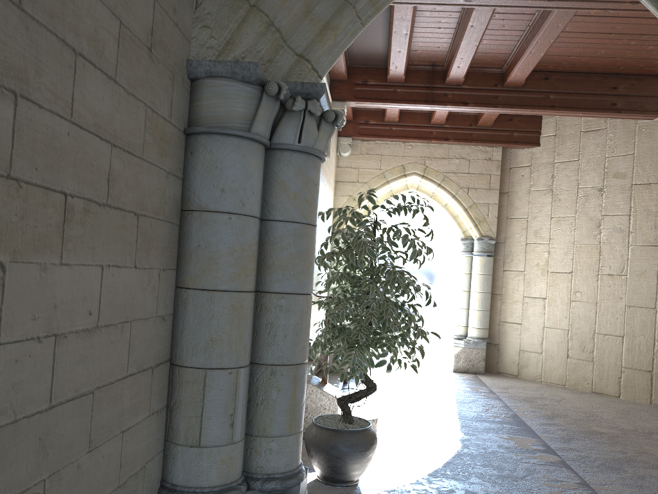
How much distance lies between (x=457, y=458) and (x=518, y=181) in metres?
4.68

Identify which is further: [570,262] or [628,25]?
[570,262]

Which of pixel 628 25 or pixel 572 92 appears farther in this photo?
pixel 572 92

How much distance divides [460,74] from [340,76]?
1191 millimetres

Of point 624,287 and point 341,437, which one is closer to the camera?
point 341,437

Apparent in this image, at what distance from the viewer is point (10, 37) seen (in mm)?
903

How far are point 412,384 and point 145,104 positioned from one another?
526 cm

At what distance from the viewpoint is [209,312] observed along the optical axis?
1679 mm

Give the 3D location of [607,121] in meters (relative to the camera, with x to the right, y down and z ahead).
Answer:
(3.21, -1.75, 6.56)

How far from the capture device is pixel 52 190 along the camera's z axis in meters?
1.05

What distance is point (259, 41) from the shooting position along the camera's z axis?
177cm

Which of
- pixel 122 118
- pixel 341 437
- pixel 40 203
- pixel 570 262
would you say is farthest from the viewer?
pixel 570 262

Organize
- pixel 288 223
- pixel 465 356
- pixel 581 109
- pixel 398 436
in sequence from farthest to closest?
pixel 465 356 → pixel 581 109 → pixel 398 436 → pixel 288 223

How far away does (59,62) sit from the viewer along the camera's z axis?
41.0 inches

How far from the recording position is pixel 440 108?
589cm

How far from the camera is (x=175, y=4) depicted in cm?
158

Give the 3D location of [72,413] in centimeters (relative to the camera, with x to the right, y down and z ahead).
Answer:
(-53, 29, 117)

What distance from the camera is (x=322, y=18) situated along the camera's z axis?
1.85m

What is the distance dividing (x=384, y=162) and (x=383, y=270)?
475 cm

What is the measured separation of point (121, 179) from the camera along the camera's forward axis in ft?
4.33

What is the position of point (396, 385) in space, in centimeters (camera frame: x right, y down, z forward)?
(73, 120, 613)

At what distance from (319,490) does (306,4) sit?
2.31 metres

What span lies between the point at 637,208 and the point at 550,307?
149cm
